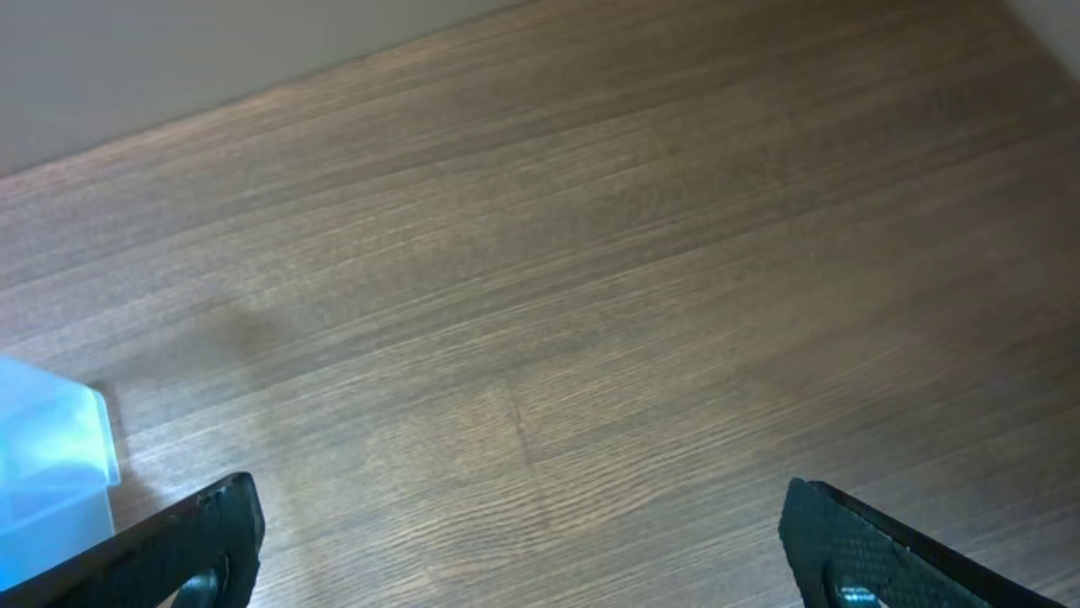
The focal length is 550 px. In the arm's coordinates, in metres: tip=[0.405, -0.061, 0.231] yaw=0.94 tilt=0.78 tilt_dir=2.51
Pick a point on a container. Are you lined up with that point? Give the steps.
Container: pixel (58, 453)
Going straight down, the gripper lands at: (536, 502)
Gap right in the image ≈ -0.272 m
Gap up in the image ≈ 0.023 m
Image right, in the arm's axes = (cos(yaw), sin(yaw)) = (cos(0.94), sin(0.94)) = (0.590, 0.808)
Image up, in the arm's axes = (-sin(yaw), cos(yaw)) = (-0.808, 0.590)
Move = gap right × image right + gap up × image up = -0.272 × (0.590, 0.808) + 0.023 × (-0.808, 0.590) = (-0.179, -0.206) m
New position = tip + move = (0.405, -0.061) + (-0.179, -0.206) = (0.226, -0.267) m
Distance to move = √((-0.179)² + (-0.206)²) = 0.273 m
Lined up (within 0.02 m)? 0.273 ≥ 0.02, so no
